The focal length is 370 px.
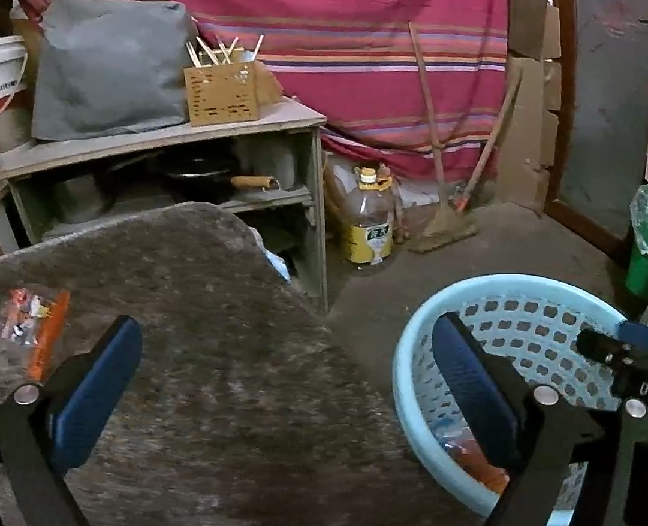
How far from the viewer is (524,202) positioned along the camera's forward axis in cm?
156.7

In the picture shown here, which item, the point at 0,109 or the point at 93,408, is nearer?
the point at 93,408

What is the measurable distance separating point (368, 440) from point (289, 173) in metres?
0.733

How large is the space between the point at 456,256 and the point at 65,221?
125.2 cm

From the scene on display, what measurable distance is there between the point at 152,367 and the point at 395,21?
128.1 cm

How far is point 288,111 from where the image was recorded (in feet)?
2.709

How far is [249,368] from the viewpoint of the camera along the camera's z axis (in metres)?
0.263

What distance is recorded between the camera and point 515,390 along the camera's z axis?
0.252 ft

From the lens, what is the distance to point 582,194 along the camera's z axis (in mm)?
1296

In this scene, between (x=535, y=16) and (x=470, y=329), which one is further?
(x=535, y=16)

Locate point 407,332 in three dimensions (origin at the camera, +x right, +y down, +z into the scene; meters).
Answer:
(0.064, 0.054, 0.276)

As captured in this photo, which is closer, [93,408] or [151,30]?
[93,408]

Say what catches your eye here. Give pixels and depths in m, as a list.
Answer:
- orange-and-white snack wrapper [36,324]: 0.233 m
- grey table [225,435]: 0.214 m
- blue basket [537,297]: 0.331 m

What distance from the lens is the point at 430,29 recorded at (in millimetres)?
1124

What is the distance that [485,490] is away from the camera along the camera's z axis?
162mm

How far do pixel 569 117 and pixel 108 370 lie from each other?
5.564 ft

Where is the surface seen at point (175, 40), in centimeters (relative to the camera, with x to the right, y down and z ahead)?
(-31.9, -48.3, 65.5)

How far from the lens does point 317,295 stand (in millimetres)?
1054
